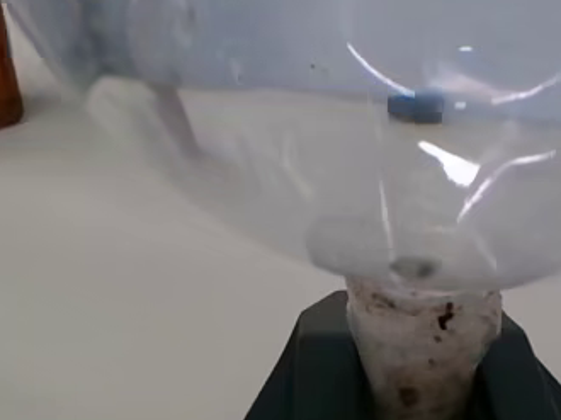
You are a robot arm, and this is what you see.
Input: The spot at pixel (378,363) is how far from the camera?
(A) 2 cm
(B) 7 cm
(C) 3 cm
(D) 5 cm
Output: B
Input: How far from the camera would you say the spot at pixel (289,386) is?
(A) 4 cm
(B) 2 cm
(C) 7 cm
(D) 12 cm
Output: C
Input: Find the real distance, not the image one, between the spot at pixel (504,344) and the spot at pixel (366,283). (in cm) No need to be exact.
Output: 2 cm
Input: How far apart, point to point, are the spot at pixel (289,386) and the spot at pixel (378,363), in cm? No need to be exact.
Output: 1 cm
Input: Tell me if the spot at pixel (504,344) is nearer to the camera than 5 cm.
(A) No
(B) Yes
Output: A
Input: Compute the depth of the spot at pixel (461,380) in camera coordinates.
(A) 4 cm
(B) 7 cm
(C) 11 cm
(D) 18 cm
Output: B
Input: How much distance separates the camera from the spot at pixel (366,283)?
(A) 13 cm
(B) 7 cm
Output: B
